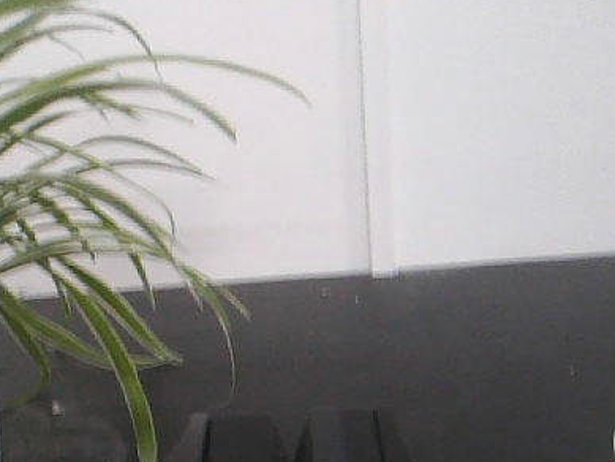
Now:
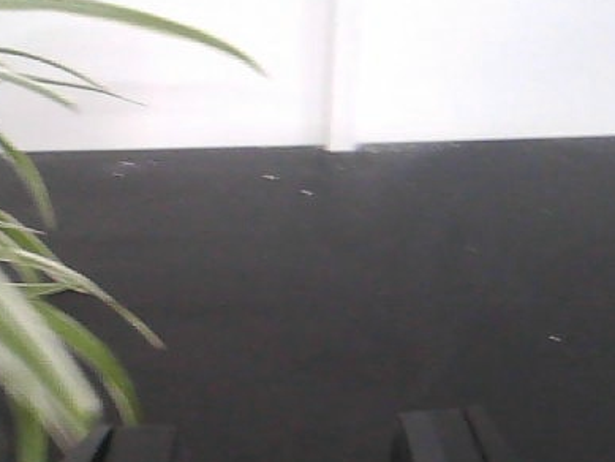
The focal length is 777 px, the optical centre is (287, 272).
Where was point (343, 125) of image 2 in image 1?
[383, 254]
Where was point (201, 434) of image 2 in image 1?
[281, 436]
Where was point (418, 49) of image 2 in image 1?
[438, 188]
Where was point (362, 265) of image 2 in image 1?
[406, 336]
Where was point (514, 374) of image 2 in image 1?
[537, 391]
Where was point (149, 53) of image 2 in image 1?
[225, 202]
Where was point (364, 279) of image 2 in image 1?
[408, 344]
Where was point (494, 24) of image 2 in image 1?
[497, 164]
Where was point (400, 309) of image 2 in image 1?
[439, 359]
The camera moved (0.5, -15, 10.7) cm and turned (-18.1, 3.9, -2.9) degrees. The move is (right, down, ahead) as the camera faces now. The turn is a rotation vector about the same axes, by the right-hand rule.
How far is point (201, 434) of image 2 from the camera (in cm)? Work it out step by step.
Same point in image 1: (281, 436)
Lens distortion: small
Without the rotation = (281, 436) rotated by (18.1, -3.9, 2.9) degrees = (226, 186)
Shift in y = 186 - 434 = -248 px
Pixels from centre = 186 - 272 = -86 px
Depth = (focal length × move down - pixels from centre × move ahead) / shift = (777 × (-15) - (-86) × 10.7) / (-248) = (-11655 - (-920.2)) / (-248) = -10734.8 / (-248) = 43.3 cm
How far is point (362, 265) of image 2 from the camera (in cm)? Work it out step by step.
Same point in image 1: (406, 336)
Lens distortion: small
Without the rotation = (406, 336) rotated by (18.1, -3.9, 2.9) degrees = (357, 92)
Shift in y = 92 - 265 = -173 px
Pixels from centre = 92 - 272 = -180 px
Depth = (focal length × move down - pixels from centre × move ahead) / shift = (777 × (-15) - (-180) × 10.7) / (-173) = (-11655 - (-1926)) / (-173) = -9729 / (-173) = 56.2 cm
